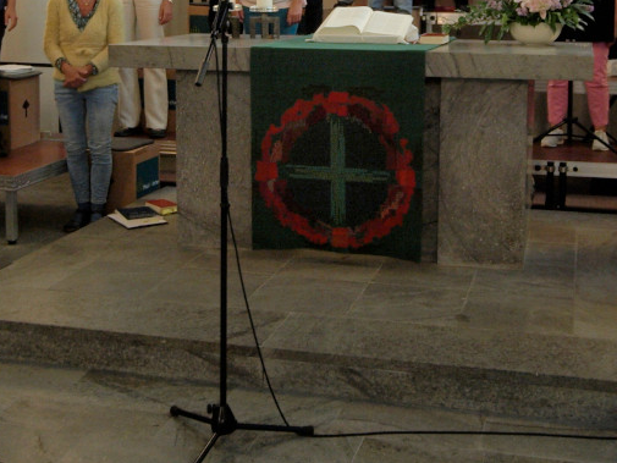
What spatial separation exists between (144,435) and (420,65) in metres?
1.86

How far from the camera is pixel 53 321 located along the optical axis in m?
3.85

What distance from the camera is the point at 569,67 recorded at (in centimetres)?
390

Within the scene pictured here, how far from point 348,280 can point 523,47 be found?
136 centimetres

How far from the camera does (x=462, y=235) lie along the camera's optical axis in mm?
4304

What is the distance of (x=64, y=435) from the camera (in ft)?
10.8

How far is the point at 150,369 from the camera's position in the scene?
374 cm

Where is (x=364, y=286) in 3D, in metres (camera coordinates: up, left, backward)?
(-0.22, -0.24, -4.12)

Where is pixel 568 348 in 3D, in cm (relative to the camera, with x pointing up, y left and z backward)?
(-41, -92, -346)

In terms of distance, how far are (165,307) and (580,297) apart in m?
1.67

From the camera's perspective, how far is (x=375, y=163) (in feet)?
13.8

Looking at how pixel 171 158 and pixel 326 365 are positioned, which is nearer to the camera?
pixel 326 365

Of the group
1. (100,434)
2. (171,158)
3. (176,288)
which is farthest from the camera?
(171,158)

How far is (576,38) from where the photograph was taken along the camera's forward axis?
5913mm

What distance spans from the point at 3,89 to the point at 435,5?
3603 mm

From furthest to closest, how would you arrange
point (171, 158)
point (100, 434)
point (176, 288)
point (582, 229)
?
point (171, 158), point (582, 229), point (176, 288), point (100, 434)

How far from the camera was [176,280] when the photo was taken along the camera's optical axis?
4291 mm

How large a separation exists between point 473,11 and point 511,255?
4.28 ft

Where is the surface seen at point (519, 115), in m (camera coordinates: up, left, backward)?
(0.50, -0.91, -4.13)

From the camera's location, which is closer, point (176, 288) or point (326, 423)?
point (326, 423)

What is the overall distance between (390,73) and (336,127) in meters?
0.33

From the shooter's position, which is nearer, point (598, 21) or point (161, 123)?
point (598, 21)

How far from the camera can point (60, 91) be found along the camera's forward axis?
19.0 ft
